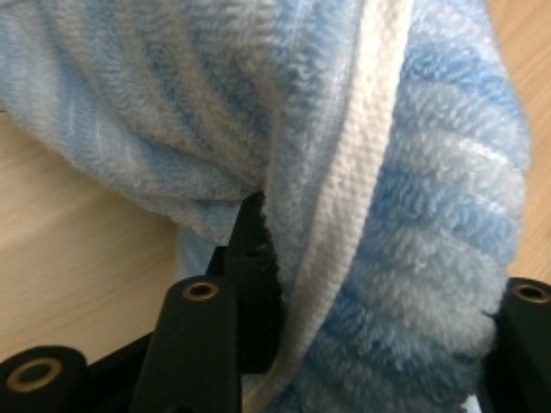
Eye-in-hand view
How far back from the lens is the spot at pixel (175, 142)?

95 millimeters.

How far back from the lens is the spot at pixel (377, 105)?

64 millimeters.

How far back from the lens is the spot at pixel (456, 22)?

66 millimeters.

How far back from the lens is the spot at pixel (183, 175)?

102 millimeters.

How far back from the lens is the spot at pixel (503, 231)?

63 millimeters.

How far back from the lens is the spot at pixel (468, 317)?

63 millimeters.

